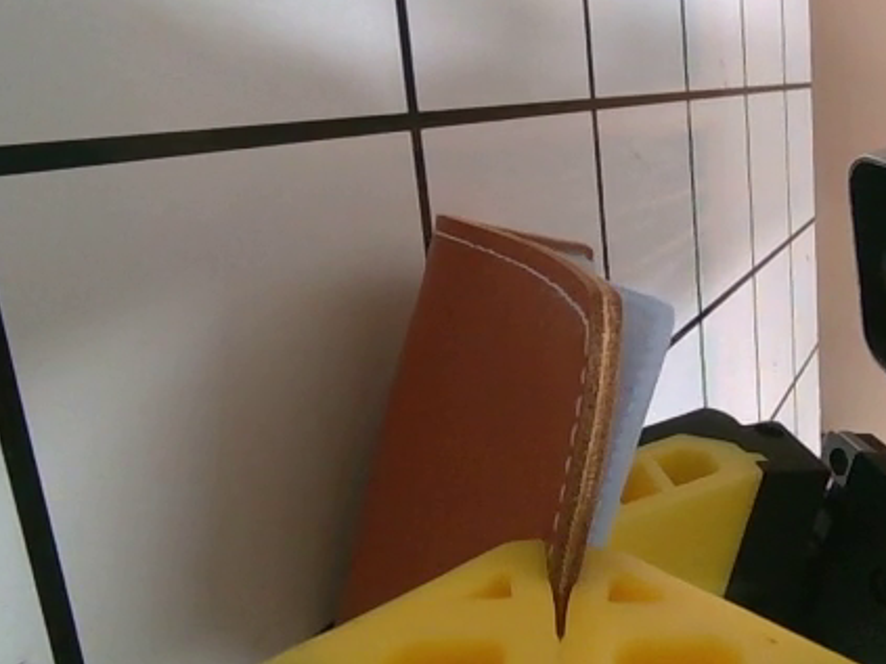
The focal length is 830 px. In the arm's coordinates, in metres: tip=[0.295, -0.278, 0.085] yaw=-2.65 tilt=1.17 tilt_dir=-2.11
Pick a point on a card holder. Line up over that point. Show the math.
Card holder: at (480, 409)
Spot straight below the gripper: (124, 515)
Error right in the image ~ 0.022 m
Error up in the image ~ 0.016 m
Image right, in the arm's axes = (cos(yaw), sin(yaw)) = (cos(-2.65), sin(-2.65)) = (-0.882, -0.472)
Image up, in the arm's axes = (-sin(yaw), cos(yaw)) = (0.472, -0.882)
Move = error right * image right + error up * image up = 0.022 * (-0.882, -0.472) + 0.016 * (0.472, -0.882) = (-0.012, -0.024) m
New position = tip + move = (0.295, -0.278) + (-0.012, -0.024) = (0.283, -0.302) m
Distance to move = sqrt((-0.012)**2 + (-0.024)**2) = 0.027 m
Lined up already (within 0.02 m)? 0.027 >= 0.02, so no
